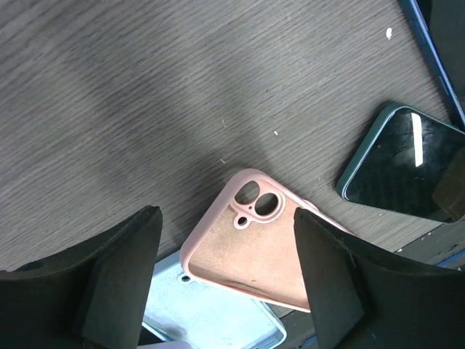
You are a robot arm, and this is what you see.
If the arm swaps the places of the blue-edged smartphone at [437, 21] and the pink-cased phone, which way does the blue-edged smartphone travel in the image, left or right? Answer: left
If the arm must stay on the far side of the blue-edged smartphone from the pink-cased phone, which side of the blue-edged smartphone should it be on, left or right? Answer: right
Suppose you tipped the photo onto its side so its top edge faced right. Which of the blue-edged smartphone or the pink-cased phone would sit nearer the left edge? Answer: the pink-cased phone
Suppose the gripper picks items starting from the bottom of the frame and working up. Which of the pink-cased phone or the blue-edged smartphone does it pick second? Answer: the blue-edged smartphone
